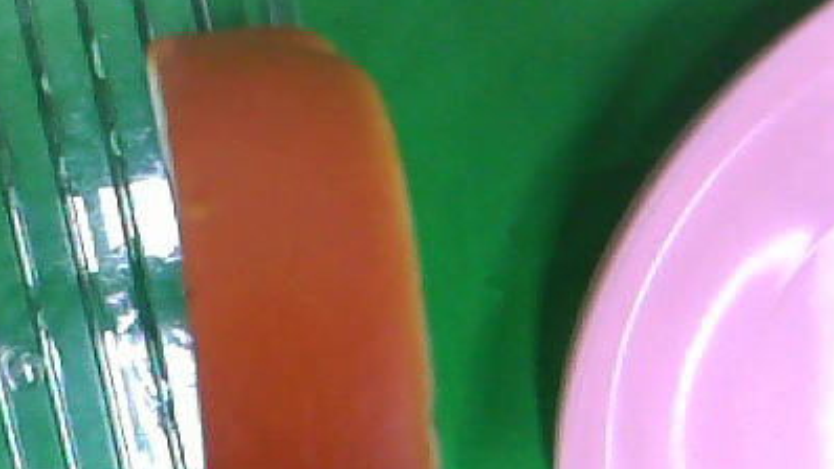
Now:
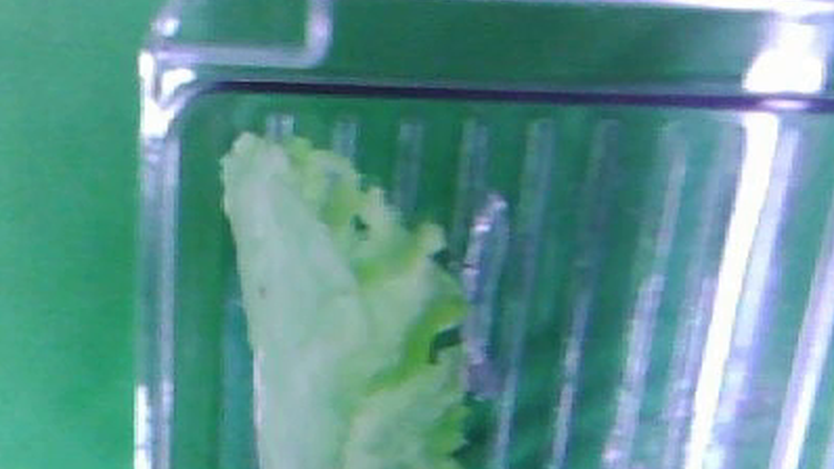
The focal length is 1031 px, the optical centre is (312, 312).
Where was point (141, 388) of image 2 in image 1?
out of view
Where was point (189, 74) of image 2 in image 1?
out of view
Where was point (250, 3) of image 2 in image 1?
out of view
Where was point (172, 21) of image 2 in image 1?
out of view
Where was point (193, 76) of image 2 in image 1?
out of view
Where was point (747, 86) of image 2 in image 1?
out of view
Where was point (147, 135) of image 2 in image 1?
out of view
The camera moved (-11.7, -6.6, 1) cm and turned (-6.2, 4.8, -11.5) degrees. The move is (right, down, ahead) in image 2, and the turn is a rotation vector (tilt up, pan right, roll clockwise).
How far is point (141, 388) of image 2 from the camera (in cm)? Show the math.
Match in image 1: out of view, so can't triangulate
Depth by eye: about 18.7 cm
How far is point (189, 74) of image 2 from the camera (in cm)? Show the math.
Match in image 1: out of view, so can't triangulate
Depth by eye: about 16.9 cm
